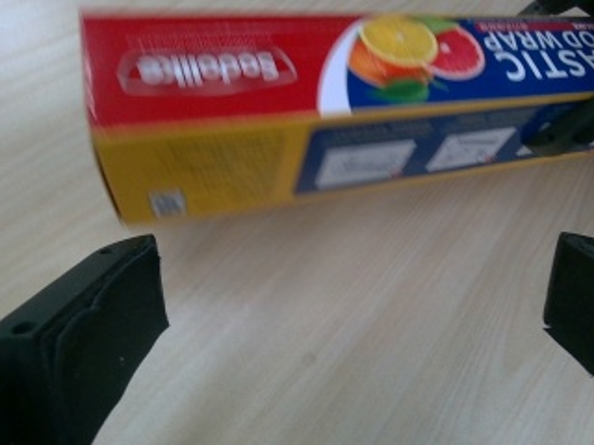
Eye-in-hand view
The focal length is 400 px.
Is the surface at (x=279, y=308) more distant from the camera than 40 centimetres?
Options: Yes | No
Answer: No
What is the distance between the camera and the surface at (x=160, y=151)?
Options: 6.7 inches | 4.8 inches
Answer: 4.8 inches
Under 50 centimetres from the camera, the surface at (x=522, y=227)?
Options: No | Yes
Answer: Yes
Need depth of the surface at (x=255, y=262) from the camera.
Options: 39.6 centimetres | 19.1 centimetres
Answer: 19.1 centimetres
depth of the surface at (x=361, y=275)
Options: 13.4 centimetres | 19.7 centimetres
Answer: 19.7 centimetres
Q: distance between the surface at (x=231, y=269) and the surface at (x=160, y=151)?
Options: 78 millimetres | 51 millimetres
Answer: 78 millimetres
